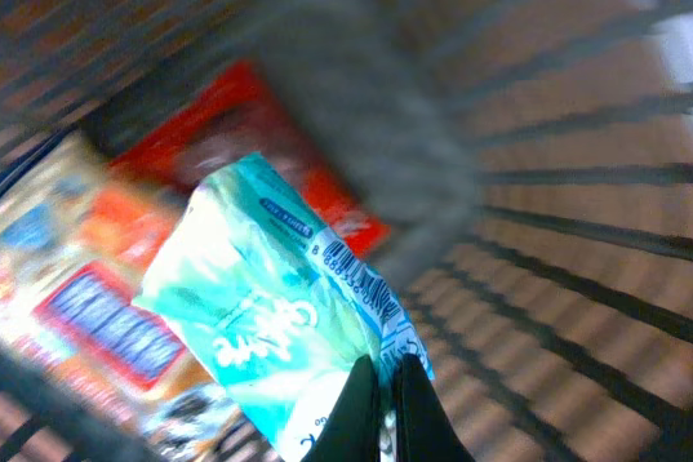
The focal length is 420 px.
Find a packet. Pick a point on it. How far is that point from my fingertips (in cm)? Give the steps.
Where the fingertips would meet: pixel (388, 379), depth ≈ 9.5 cm
Packet: pixel (74, 229), depth ≈ 25.9 cm
Ahead = object depth - fingertip depth = 25.9 - 9.5 = 16.4 cm
Right of the fingertips ≈ -19.8 cm
Down from the fingertips ≈ -3.5 cm
Distance = sqrt(ahead^2 + right^2 + down^2) = sqrt(16.4^2 + (-19.8)^2 + (-3.5)^2) = 25.9 cm
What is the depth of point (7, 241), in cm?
24.7
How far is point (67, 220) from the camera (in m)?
0.257
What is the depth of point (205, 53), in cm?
28.4
